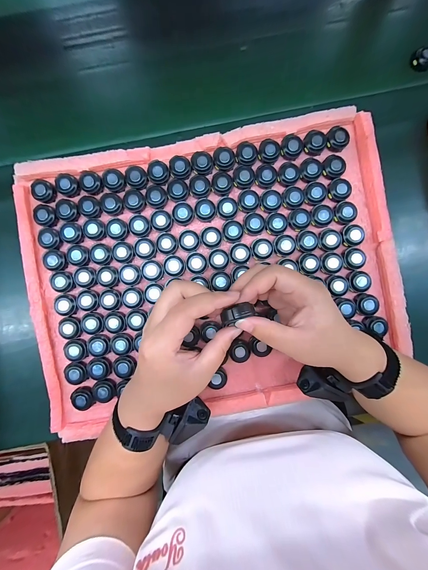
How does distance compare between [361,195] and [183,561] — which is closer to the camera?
[183,561]

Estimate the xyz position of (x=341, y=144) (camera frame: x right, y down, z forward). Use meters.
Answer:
(0.172, -0.190, 0.307)

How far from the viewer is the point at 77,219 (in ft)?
1.033

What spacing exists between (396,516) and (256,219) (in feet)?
1.012

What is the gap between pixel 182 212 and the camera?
0.304 meters

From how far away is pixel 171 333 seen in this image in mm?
166

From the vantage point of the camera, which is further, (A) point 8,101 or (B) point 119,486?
(A) point 8,101

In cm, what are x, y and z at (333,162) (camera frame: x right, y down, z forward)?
(16.0, -16.4, 30.5)

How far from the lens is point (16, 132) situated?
17.28 inches

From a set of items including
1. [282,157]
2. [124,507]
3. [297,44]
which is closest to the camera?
[124,507]

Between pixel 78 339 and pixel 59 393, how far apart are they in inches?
3.11

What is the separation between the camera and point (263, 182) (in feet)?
0.998

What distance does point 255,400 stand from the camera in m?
0.303

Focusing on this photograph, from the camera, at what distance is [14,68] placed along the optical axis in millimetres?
398

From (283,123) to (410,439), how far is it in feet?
1.413

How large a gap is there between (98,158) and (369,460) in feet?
1.549

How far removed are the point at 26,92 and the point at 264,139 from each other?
450 mm

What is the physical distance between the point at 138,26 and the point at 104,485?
0.644 meters

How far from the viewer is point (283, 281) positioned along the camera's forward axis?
0.602 feet

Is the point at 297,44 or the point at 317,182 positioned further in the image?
the point at 297,44

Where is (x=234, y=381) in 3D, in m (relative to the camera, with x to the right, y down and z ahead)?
(0.029, 0.134, 0.316)

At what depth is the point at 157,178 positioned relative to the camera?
31.0 cm

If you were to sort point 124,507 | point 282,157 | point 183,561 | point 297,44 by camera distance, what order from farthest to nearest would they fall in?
point 297,44 → point 282,157 → point 124,507 → point 183,561
